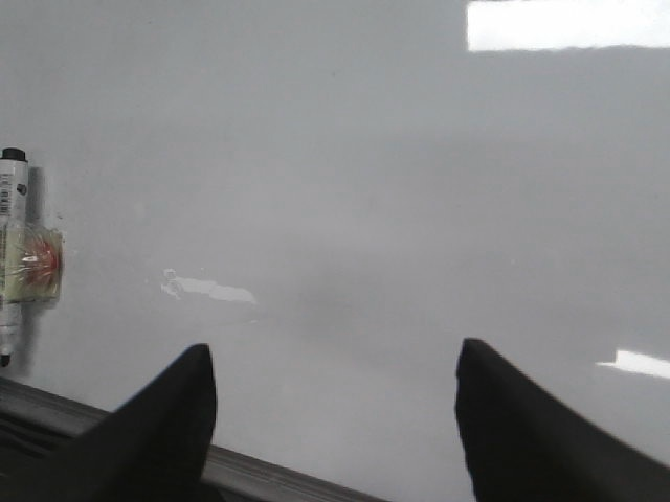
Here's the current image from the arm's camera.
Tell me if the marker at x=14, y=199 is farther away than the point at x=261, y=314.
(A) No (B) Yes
B

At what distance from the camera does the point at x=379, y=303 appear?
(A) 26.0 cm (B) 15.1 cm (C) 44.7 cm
A

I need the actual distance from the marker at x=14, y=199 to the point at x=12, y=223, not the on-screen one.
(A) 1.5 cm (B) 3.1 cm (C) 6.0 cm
A

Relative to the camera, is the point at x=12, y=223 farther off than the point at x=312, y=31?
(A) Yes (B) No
A

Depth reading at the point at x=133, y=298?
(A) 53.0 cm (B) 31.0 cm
B

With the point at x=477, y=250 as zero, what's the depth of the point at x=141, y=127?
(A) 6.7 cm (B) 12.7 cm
A

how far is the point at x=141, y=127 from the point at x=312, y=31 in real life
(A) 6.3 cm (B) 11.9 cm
B

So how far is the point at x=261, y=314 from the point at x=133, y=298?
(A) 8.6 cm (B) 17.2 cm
A

